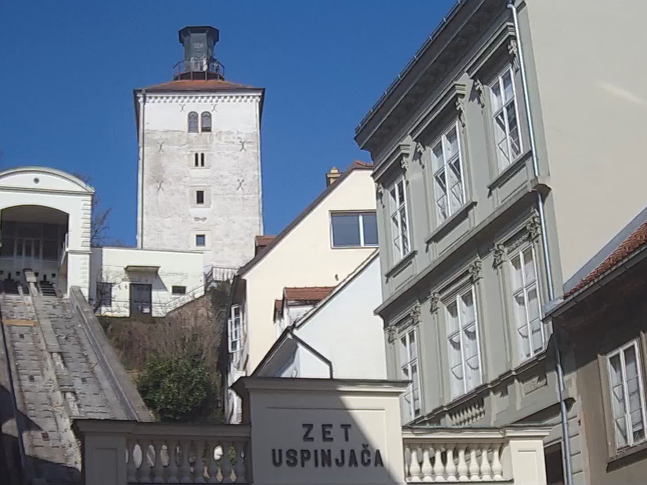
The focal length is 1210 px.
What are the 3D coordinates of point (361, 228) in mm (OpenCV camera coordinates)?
(1257, -459, 40608)

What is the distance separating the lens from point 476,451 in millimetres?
15364

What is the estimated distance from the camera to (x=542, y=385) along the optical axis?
1853 cm

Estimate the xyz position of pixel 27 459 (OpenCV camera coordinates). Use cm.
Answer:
(-590, 432, 2431)

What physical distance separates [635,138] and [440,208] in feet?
15.8

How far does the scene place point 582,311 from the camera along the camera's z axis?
17.1 meters

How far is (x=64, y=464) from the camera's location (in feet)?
81.1

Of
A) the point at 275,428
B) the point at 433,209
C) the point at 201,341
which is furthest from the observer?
the point at 201,341

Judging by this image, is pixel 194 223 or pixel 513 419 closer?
pixel 513 419

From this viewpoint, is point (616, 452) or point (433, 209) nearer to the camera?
point (616, 452)

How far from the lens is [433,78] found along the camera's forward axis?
902 inches

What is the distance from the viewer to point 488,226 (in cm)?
2023

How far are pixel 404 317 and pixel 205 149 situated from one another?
186ft

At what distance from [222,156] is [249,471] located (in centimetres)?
6658

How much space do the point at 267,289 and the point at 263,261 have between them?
0.97 m

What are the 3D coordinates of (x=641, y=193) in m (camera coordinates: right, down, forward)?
(4.96, -0.77, 18.80)

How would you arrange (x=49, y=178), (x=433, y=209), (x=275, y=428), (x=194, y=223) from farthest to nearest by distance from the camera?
1. (x=194, y=223)
2. (x=49, y=178)
3. (x=433, y=209)
4. (x=275, y=428)

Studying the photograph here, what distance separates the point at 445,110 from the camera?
74.2ft

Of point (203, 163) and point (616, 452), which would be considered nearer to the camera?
point (616, 452)

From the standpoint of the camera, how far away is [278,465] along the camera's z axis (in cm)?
1446

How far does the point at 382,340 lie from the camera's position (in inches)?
1291

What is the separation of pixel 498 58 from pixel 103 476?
10481 mm

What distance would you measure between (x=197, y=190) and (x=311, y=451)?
64.8 meters
